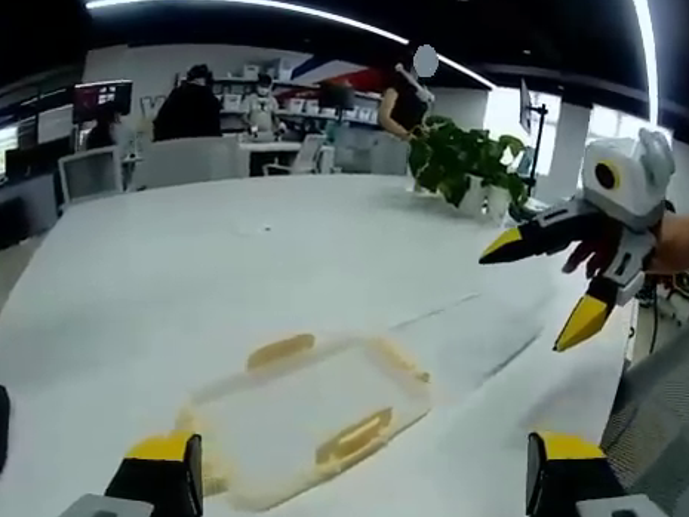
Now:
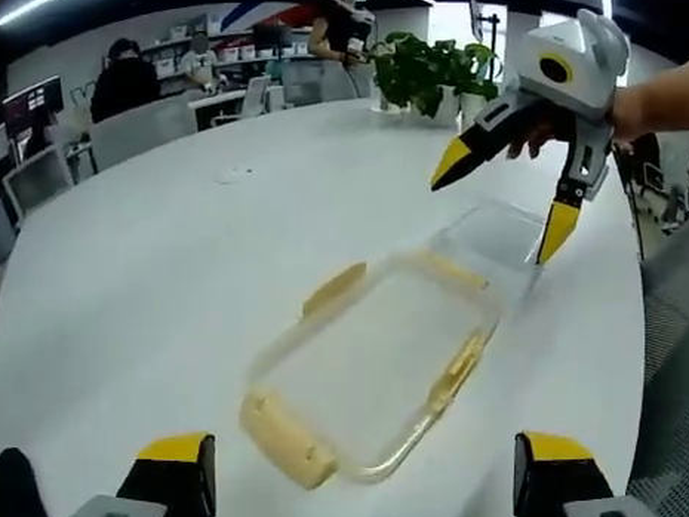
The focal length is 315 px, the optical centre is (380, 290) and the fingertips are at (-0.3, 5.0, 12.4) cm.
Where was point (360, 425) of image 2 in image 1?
[260, 464]
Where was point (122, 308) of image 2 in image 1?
[121, 316]
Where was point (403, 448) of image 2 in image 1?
[286, 493]
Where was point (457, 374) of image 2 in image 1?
[349, 445]
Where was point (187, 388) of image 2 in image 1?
[145, 394]
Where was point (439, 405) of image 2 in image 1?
[327, 467]
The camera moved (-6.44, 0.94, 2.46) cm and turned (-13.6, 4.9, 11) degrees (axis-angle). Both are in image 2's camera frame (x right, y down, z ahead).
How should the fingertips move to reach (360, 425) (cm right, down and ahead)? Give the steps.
Match in image 1: (260, 464)
Lens distortion: too large to triangulate
Depth by eye ≈ 16.7 cm
Right of the camera ≈ -1.1 cm
Down from the camera ≈ 7.7 cm
From the fingertips = (right, down, depth) − fingertips = (-1.1, 7.7, 16.7) − (-0.3, 5.0, 12.4) = (-0.8, 2.7, 4.3) cm
Would closing now pinch that exact spot? no
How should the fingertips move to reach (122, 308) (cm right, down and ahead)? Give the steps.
Match in image 1: (121, 316)
Lens distortion: too large to triangulate
Depth by eye ≈ 22.4 cm
Right of the camera ≈ -24.6 cm
Down from the camera ≈ 1.7 cm
From the fingertips = (right, down, depth) − fingertips = (-24.6, 1.7, 22.4) − (-0.3, 5.0, 12.4) = (-24.3, -3.3, 10.0) cm
Would closing now pinch that exact spot? no
